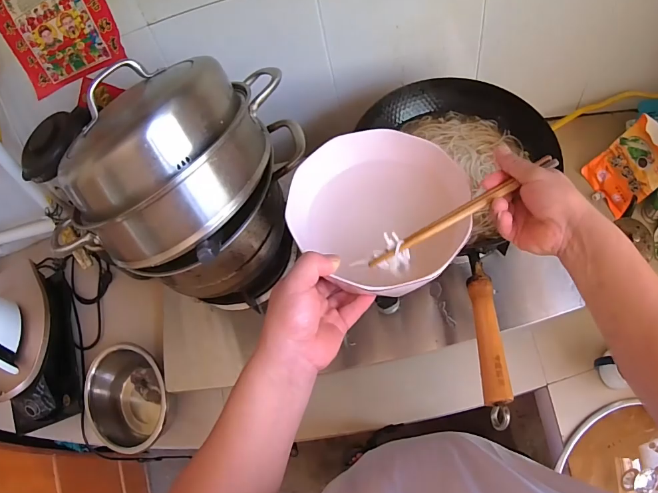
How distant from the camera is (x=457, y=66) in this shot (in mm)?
731

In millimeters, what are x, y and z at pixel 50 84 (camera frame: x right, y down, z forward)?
(-598, -309, 656)

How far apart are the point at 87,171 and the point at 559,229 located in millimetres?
504

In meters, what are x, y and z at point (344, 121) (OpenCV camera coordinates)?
(0.029, -0.261, 0.833)

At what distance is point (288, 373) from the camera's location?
358mm

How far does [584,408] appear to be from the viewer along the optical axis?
0.60 m

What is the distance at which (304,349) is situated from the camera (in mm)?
369

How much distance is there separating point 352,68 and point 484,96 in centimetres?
25.6

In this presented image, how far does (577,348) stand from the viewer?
638mm

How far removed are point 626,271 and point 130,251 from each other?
539 mm

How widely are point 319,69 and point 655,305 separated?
0.67 m

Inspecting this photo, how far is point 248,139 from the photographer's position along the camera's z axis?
47.6cm

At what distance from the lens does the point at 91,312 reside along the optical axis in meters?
0.87

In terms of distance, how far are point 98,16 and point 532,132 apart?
0.77 meters

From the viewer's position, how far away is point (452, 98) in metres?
0.66

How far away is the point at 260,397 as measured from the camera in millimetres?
349

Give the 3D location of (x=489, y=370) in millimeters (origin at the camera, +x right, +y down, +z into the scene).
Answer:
(169, 139, 405)

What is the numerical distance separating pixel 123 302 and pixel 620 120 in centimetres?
133.3
